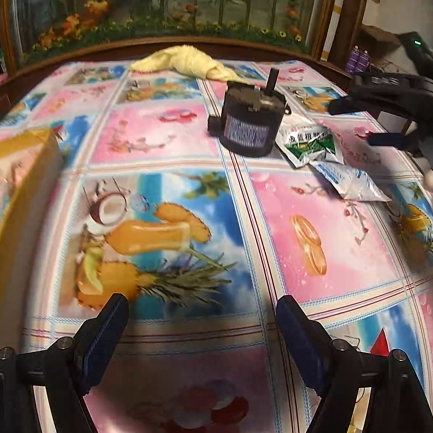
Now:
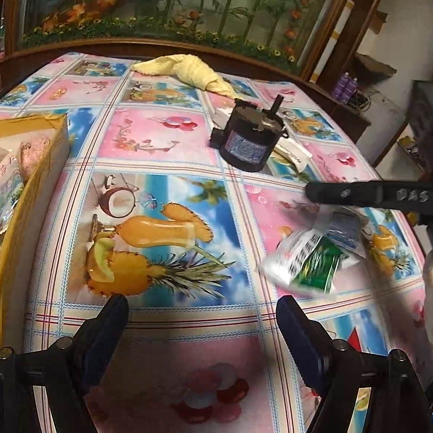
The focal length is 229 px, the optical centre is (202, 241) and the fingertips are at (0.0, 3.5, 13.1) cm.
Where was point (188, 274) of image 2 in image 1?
[181, 282]
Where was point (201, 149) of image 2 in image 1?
[201, 140]
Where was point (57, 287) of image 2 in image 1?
[48, 301]
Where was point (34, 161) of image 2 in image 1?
[25, 178]
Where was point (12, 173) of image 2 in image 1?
[3, 194]
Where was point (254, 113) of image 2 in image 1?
[252, 93]
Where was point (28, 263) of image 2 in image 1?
[22, 279]
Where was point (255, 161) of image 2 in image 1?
[258, 145]
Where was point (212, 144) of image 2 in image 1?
[212, 133]
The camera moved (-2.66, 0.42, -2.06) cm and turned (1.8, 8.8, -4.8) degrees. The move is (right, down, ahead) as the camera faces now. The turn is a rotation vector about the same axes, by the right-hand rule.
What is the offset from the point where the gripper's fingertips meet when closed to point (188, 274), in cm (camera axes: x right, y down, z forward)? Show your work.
Same point in image 1: (181, 282)
Lens distortion: small
With the camera's turn undone = (181, 282) rotated by (-1.8, -8.8, 4.8) degrees = (141, 287)
Disparity in x = 141 - 188 = -47 px
Pixels from centre = 141 - 202 = -61 px
Depth = (focal length × move right - pixels from centre × move ahead) / disparity = (229 × (-2.66) - (-61) × (-2.06)) / (-47) = (-609.14 - 125.66) / (-47) = -734.8 / (-47) = 15.6 cm
Right of the camera = (x - centre x) × depth / focal length = (188 - 202) × 15.6 / 229 = -1.0 cm
Down from the camera = (y - centre y) × depth / focal length = (274 - 241) × 15.6 / 229 = 2.2 cm
Offset = (right, down, depth) - fingertips = (-1.0, 2.2, 15.6) - (0.0, 3.5, 13.1) = (-1.0, -1.3, 2.5) cm
If I closed now, would that point be between the fingertips? no
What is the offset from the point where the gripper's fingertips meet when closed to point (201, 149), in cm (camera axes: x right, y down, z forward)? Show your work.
Same point in image 1: (201, 140)
Lens distortion: small
With the camera's turn undone = (201, 140) rotated by (-1.8, -8.8, 4.8) degrees = (174, 146)
Disparity in x = 174 - 201 = -27 px
Pixels from centre = 174 - 202 = -28 px
Depth = (focal length × move right - pixels from centre × move ahead) / disparity = (229 × (-2.66) - (-28) × (-2.06)) / (-27) = (-609.14 - 57.68) / (-27) = -666.82 / (-27) = 24.7 cm
Right of the camera ≈ 0.0 cm
Down from the camera ≈ -10.5 cm
Offset = (right, down, depth) - fingertips = (0.0, -10.5, 24.7) - (0.0, 3.5, 13.1) = (0.0, -14.0, 11.6) cm
If I closed now, would that point be between the fingertips? no
